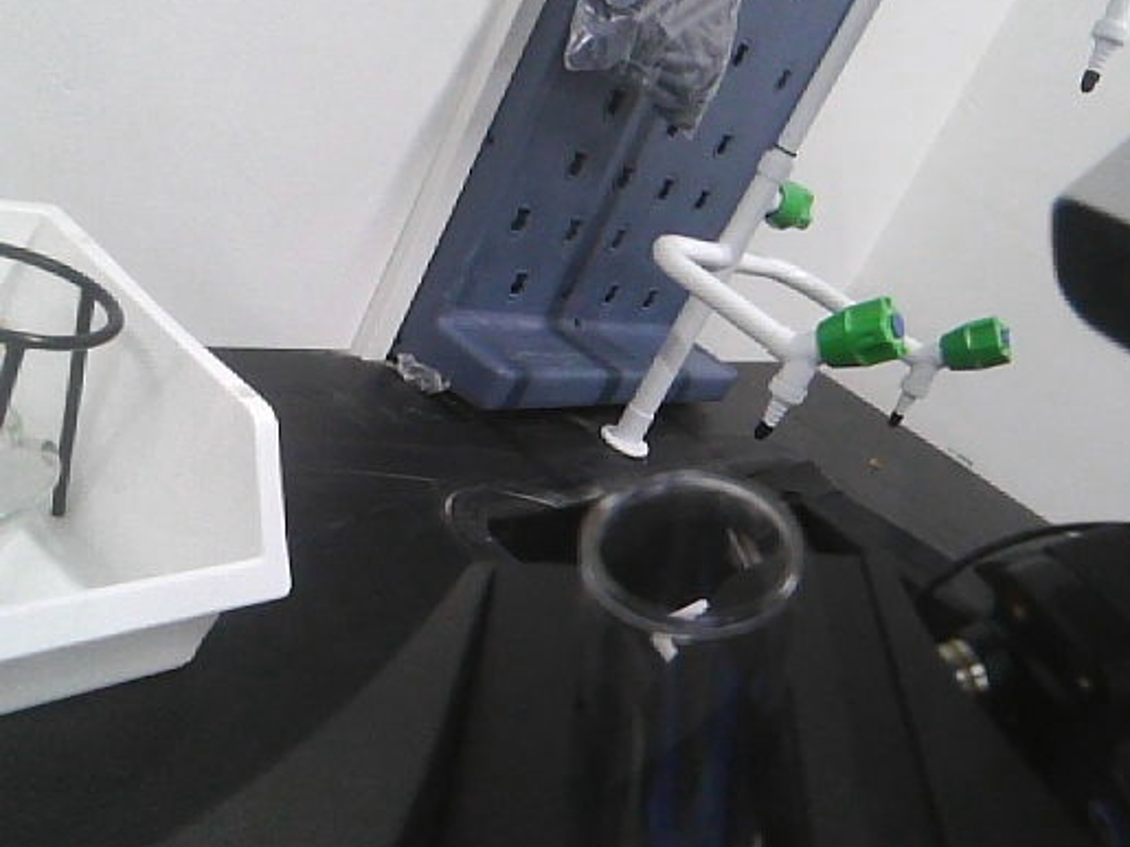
> What depth does the camera see the green-capped tap at pixel x=861, y=334 at?
[A] 137.9 cm
[B] 67.1 cm
B
> Planning a pinch grasp on the green-capped tap at pixel x=861, y=334: how wide is it?
[A] 5.4 cm
[B] 2.7 cm
A
> Estimate the distance from the camera to the blue-grey pegboard.
[A] 93.8 cm
[B] 42.7 cm
[C] 19.4 cm
A
